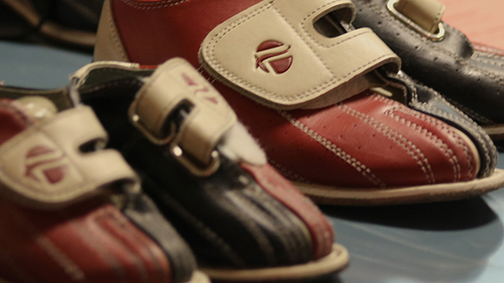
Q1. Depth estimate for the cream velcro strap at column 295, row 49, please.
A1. 50.1 centimetres.

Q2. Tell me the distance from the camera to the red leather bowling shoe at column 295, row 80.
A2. 49.7 centimetres.

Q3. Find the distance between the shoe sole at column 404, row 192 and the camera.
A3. 48.8 centimetres.

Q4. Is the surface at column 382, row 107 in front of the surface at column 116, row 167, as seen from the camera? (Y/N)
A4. N.

